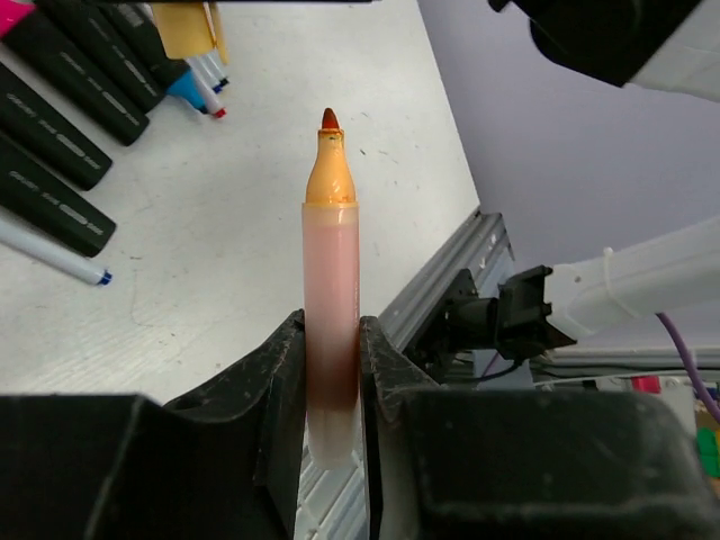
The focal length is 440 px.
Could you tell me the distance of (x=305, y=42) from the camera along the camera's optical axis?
411mm

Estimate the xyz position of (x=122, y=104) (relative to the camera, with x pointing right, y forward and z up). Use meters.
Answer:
(-0.132, 0.251, 0.098)

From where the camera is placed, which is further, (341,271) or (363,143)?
(363,143)

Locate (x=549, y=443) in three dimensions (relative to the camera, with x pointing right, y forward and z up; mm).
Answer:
(14, 32, -12)

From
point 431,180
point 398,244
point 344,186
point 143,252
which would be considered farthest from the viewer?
point 431,180

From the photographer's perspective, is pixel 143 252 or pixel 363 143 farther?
pixel 363 143

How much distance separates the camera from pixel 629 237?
0.675 meters

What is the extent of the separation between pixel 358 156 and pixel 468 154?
33.8cm

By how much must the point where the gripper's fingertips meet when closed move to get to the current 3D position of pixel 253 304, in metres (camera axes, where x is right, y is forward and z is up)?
(-0.067, 0.175, -0.005)

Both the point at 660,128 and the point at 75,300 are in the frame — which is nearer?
the point at 75,300

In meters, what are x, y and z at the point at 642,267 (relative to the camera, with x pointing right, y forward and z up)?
(0.247, 0.371, 0.006)

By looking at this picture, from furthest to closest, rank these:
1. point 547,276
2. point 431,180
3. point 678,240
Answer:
1. point 431,180
2. point 547,276
3. point 678,240

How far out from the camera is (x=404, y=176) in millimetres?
524

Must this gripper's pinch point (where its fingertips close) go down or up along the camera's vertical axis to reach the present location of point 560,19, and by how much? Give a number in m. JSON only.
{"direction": "up", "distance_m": 0.128}

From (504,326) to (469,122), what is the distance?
15.00 inches

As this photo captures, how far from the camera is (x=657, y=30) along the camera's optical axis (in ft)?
0.632

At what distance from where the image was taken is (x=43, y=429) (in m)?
0.033

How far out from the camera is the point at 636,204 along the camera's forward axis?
25.48 inches

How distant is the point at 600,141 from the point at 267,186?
1.719 feet

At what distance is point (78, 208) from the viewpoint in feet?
0.741

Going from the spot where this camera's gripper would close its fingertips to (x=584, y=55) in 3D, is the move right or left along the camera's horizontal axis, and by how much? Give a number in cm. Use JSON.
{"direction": "right", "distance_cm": 11.2}

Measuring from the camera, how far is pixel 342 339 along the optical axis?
12.0cm

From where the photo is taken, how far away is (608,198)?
2.174 feet

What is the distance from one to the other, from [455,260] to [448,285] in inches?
2.10

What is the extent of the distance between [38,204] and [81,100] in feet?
0.215

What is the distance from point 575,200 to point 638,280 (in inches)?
13.94

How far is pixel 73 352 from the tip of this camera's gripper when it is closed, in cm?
16.1
